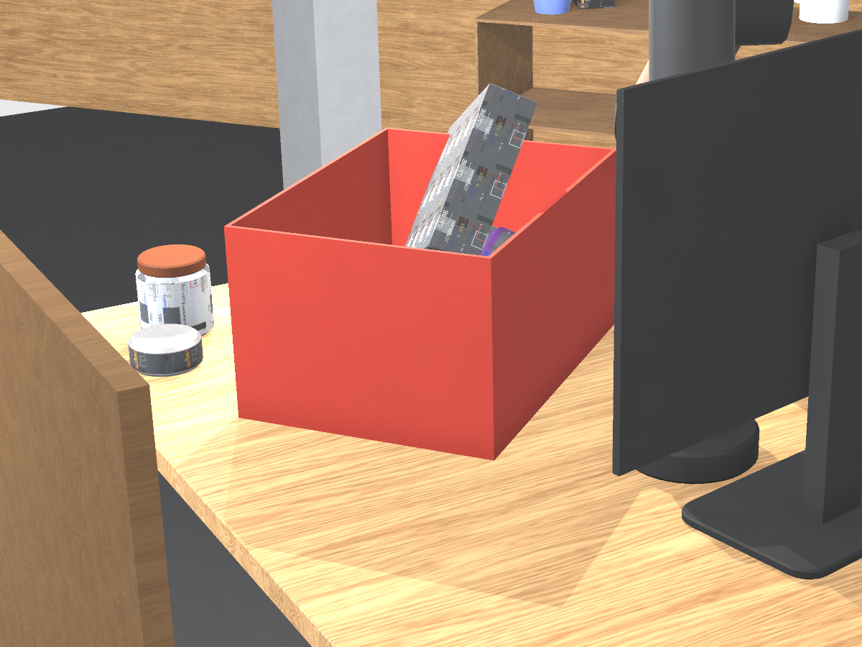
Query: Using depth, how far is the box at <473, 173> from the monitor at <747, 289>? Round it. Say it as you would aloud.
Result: forty-six centimetres
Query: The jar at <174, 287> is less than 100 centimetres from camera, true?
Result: no
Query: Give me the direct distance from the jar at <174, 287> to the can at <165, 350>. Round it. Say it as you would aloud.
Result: eleven centimetres
